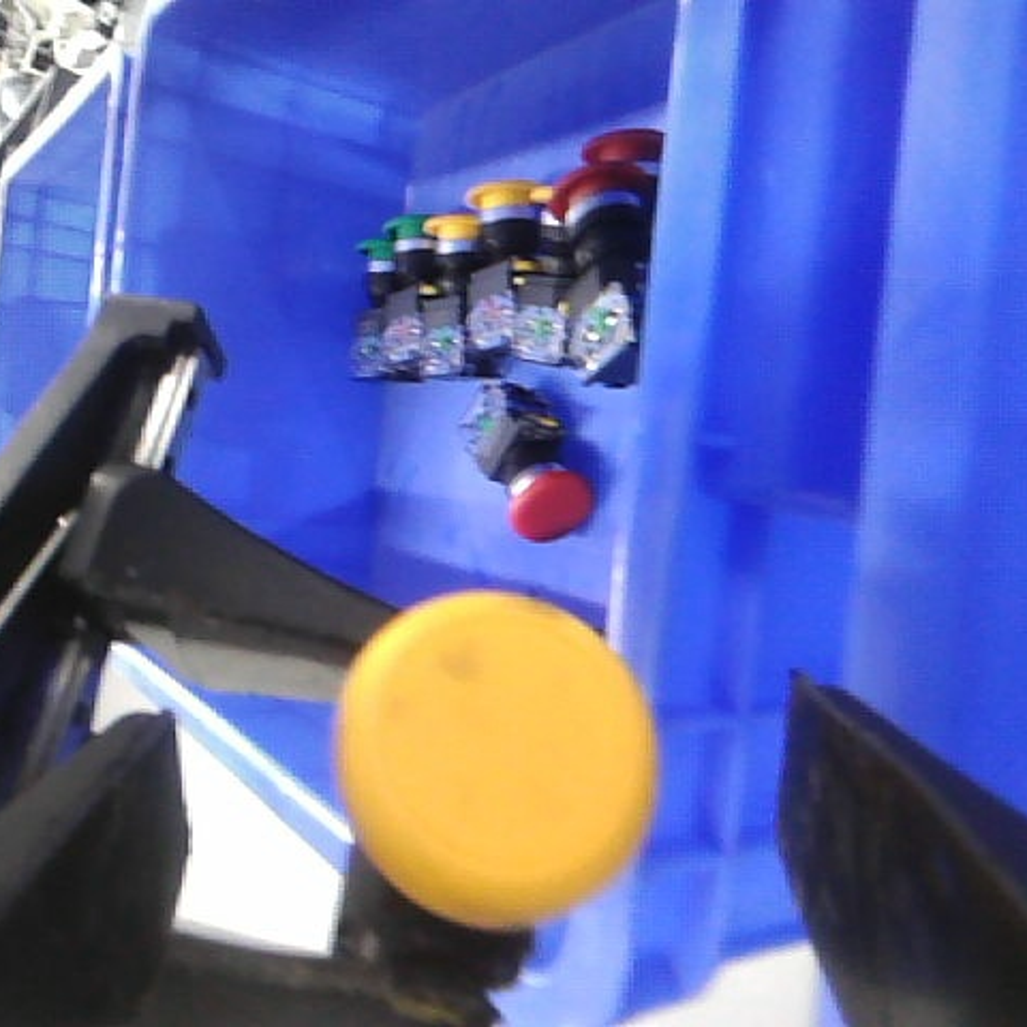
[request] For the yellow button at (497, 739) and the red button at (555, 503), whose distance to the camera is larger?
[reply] The red button
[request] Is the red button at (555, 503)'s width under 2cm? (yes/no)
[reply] No
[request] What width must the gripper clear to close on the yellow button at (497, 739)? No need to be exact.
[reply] 4cm
